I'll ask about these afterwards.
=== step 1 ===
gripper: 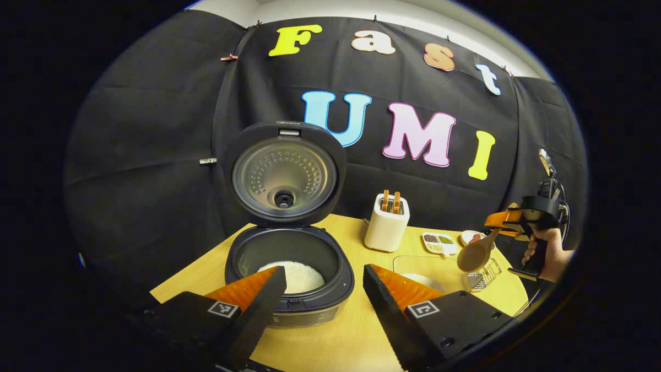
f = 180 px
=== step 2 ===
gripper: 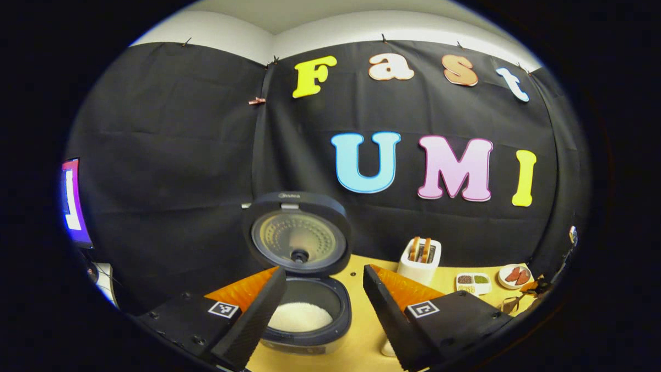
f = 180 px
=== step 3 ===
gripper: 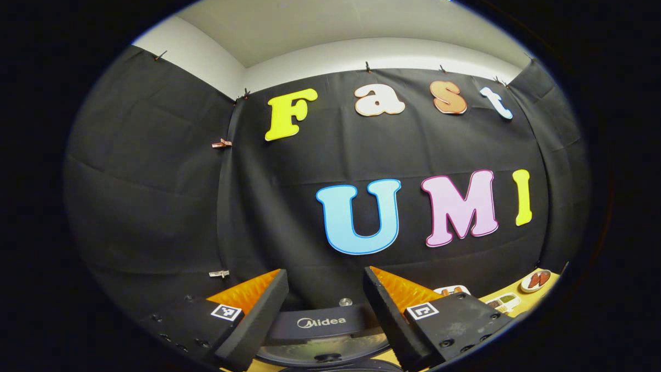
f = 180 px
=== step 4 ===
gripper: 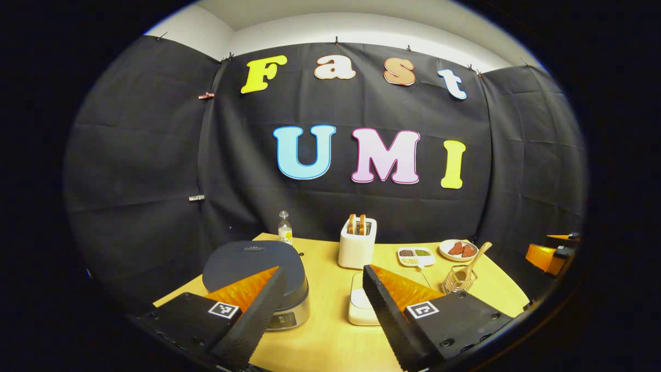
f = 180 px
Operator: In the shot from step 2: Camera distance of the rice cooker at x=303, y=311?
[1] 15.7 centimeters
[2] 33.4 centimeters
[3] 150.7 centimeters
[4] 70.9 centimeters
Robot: 2
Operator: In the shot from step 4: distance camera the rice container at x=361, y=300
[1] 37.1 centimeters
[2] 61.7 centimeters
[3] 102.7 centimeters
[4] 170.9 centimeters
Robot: 1
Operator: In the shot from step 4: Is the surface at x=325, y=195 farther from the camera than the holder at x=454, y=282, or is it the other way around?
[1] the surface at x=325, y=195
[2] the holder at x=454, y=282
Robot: 1
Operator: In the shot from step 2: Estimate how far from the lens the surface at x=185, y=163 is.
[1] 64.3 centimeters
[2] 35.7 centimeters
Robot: 1
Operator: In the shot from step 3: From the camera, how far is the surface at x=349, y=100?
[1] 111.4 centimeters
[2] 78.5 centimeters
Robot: 2
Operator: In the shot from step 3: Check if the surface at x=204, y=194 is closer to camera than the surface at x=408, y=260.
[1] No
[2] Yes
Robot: 1
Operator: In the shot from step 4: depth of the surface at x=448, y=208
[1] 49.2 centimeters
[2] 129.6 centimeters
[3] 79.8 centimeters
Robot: 3
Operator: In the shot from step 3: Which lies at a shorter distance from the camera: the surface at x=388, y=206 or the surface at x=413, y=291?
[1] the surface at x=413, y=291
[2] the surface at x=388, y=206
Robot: 1
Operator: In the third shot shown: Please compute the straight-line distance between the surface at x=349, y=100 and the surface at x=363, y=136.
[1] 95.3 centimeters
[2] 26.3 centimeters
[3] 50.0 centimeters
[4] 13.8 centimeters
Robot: 2
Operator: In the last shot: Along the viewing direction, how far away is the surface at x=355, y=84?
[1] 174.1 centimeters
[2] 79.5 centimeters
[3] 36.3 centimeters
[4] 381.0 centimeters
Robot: 2
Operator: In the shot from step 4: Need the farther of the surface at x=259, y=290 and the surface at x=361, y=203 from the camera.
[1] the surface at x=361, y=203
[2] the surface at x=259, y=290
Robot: 1
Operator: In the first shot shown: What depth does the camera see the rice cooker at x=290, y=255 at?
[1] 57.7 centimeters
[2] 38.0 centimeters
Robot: 2
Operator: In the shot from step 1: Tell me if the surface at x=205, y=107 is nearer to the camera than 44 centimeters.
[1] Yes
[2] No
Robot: 2
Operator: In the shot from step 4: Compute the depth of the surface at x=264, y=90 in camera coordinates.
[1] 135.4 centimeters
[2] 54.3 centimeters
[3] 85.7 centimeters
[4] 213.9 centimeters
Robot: 3
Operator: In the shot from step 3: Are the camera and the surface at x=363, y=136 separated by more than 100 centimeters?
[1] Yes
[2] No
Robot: 2
